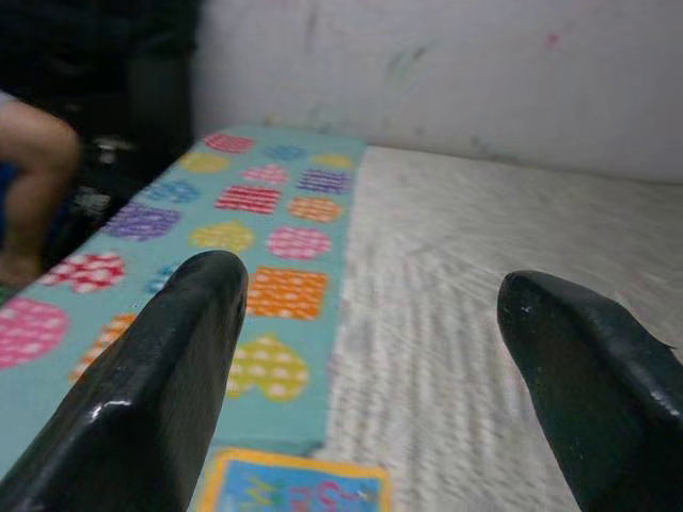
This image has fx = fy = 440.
Is the camera more than 4.4cm away from pixel (170,309)? (Y/N)
Y
Pixel (544,250) to pixel (170,309), how far?
99.1cm
distance from pixel (22,139) to pixel (204,153)?
40.7cm
what is distance of pixel (558,451) to the camera
7.9cm
What's the distance to pixel (580,335) from the camera position?
7.1cm
